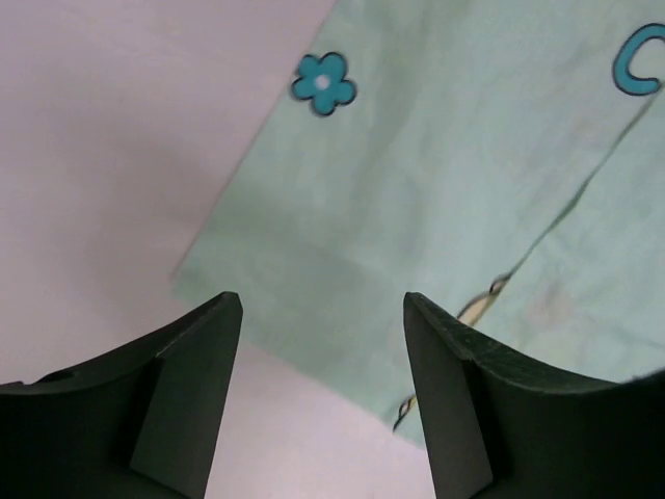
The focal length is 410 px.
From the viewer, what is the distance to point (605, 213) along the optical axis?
179 millimetres

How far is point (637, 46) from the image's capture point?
16.2 cm

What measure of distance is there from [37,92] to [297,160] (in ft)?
0.363

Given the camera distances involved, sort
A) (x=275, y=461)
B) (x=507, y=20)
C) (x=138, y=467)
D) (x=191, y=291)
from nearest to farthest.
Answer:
(x=138, y=467), (x=507, y=20), (x=191, y=291), (x=275, y=461)

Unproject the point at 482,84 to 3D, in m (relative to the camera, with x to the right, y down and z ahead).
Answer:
(0.060, -0.070, 0.166)

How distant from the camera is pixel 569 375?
0.238 ft

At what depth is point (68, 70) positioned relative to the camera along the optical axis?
16.4cm

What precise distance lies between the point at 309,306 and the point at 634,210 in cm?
15.2

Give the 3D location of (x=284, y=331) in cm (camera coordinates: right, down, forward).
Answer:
(-2.4, 3.6, 19.3)

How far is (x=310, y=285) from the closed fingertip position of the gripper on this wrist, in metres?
0.038

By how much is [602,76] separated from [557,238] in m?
0.069

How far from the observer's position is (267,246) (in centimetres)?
18.3

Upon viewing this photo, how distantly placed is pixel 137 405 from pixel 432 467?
0.077m

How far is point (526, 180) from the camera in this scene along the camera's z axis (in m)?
0.175

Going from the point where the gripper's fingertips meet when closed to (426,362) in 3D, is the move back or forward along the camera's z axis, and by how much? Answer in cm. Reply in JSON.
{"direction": "back", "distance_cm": 3.6}

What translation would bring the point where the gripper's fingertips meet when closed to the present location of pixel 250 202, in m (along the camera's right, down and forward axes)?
(-0.031, -0.039, 0.028)

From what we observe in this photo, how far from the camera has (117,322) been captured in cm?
19.3

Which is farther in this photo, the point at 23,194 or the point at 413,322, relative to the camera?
the point at 23,194

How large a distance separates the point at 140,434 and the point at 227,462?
0.159 metres

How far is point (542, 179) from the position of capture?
0.575ft

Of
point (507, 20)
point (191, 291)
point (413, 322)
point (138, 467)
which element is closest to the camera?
point (138, 467)

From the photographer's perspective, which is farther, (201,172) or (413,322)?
(201,172)

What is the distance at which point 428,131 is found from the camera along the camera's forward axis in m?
0.170

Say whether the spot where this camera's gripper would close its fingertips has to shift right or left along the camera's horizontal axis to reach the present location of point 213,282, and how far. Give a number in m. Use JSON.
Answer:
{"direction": "left", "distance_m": 0.050}

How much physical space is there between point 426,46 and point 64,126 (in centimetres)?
15.4

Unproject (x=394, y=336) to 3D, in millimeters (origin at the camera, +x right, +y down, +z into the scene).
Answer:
(28, 38, 194)
